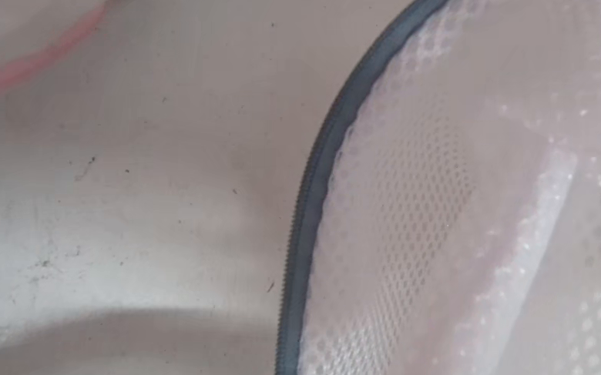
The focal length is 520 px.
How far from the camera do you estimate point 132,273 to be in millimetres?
166

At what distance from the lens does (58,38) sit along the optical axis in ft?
0.410

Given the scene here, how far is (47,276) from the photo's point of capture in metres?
0.161

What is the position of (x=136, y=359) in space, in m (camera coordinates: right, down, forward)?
(-0.045, 0.048, 0.168)

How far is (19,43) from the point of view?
120 millimetres

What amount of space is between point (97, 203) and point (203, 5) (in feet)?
0.200

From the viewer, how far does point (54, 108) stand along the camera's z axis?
15.9cm

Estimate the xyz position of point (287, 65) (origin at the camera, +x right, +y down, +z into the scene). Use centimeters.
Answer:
(-0.2, -3.6, 17.0)

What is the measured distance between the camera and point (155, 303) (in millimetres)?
168

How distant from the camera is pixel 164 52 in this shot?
0.163m

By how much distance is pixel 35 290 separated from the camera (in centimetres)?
16.1

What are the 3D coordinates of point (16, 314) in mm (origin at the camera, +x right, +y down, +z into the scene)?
(-72, 32, 160)

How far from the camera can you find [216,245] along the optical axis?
0.170 meters
